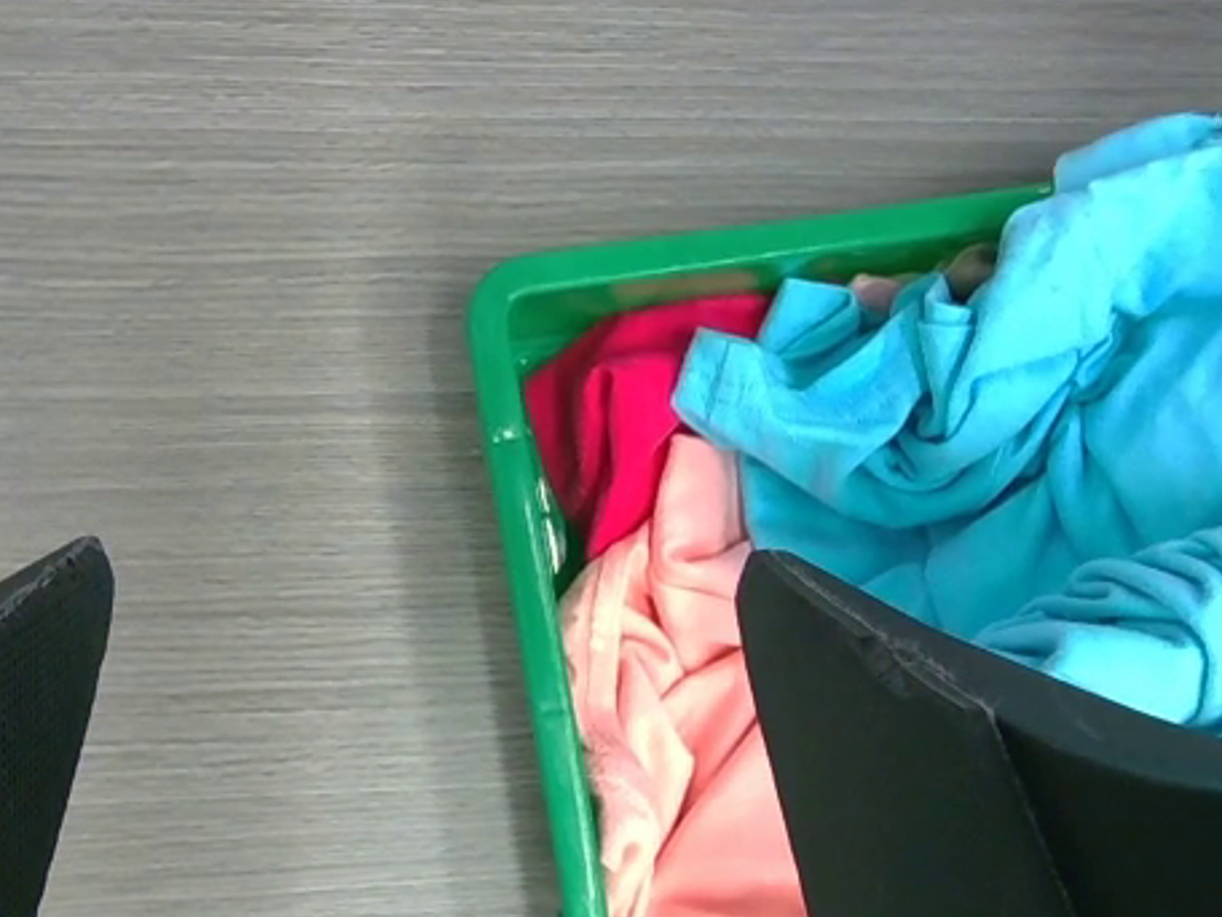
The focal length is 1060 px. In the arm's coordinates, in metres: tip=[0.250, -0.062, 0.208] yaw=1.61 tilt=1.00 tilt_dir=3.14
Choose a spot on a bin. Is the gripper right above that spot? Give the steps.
Bin: pixel (507, 365)
Where the gripper would land: (394, 567)
Offset right in the image ~ 0.029 m
Offset up in the image ~ 0.056 m
Image right, in the arm's axes = (cos(yaw), sin(yaw)) = (cos(1.61), sin(1.61)) = (-0.039, 0.999)
Image up, in the arm's axes = (-sin(yaw), cos(yaw)) = (-0.999, -0.039)
Move = offset right * image right + offset up * image up = 0.029 * (-0.039, 0.999) + 0.056 * (-0.999, -0.039) = (-0.057, 0.027) m
Target = tip + move = (0.250, -0.062) + (-0.057, 0.027) = (0.193, -0.035) m
Length of the move = sqrt((-0.057)**2 + 0.027**2) = 0.063 m
Lined up (within 0.02 m)? 0.063 >= 0.02, so no
